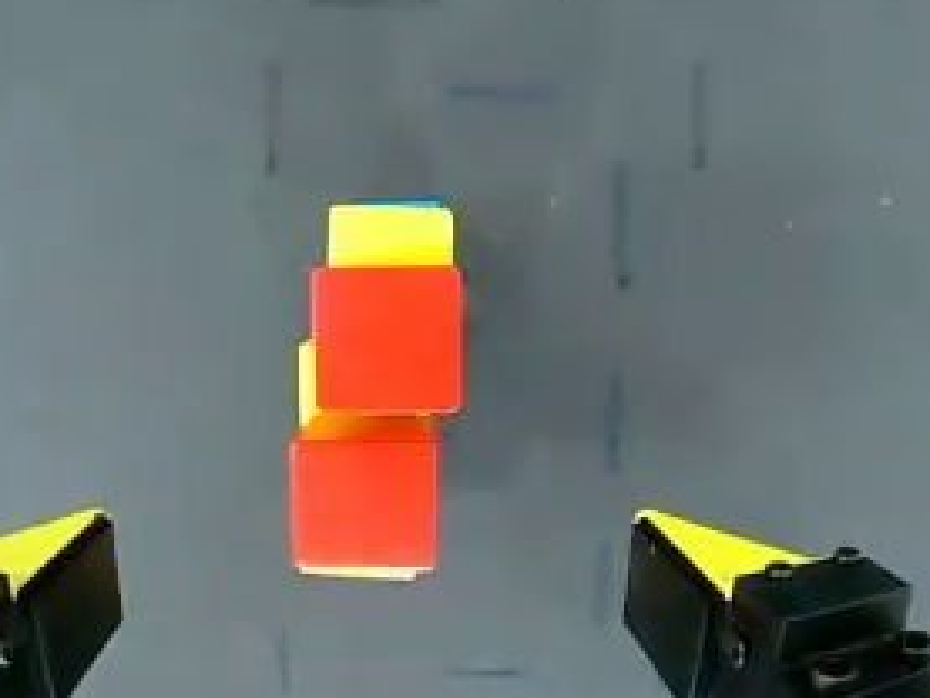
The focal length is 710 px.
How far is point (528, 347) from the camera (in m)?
0.258
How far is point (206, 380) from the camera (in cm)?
26.7
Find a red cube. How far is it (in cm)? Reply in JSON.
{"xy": [387, 323], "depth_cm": 14.3}
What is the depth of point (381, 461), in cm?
14.4
